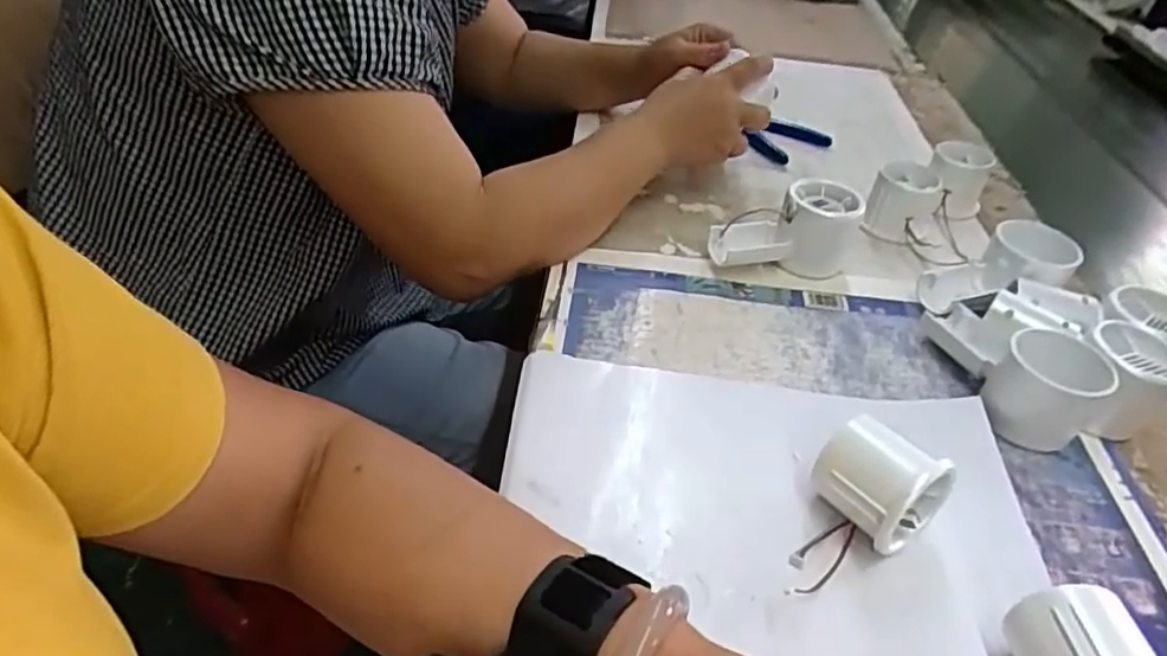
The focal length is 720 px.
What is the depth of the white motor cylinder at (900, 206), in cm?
61.6
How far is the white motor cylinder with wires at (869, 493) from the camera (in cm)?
36.8
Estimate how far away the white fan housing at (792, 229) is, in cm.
55.0
